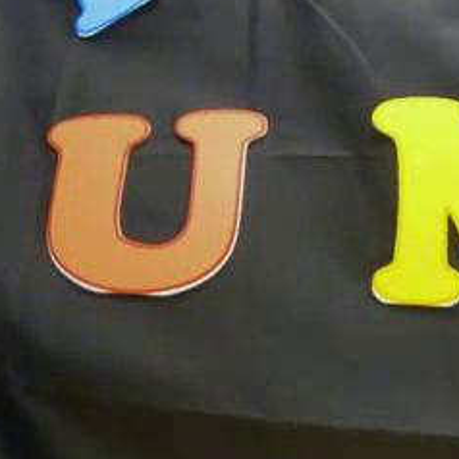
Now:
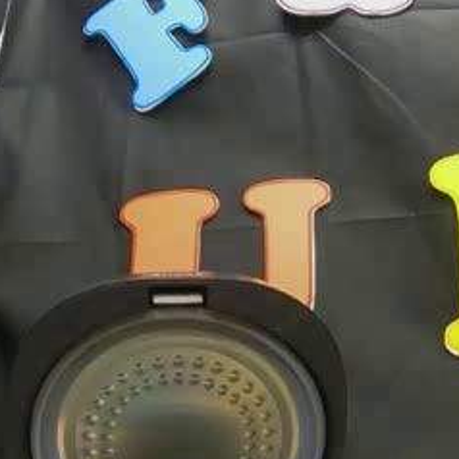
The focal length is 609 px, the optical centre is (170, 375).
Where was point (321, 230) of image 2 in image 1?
[253, 162]
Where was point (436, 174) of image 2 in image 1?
[380, 115]
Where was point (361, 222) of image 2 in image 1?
[296, 158]
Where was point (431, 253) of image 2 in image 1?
[366, 194]
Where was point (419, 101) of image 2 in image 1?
[372, 43]
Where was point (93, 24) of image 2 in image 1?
out of view
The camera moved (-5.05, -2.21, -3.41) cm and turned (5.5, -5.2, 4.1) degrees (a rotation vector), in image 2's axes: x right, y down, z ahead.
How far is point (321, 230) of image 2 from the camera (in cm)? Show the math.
Match in image 1: (253, 162)
Lens distortion: too large to triangulate
Depth ~ 76.3 cm
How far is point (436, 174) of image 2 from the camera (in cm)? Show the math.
Match in image 1: (380, 115)
Lens distortion: too large to triangulate
Depth ~ 68.4 cm
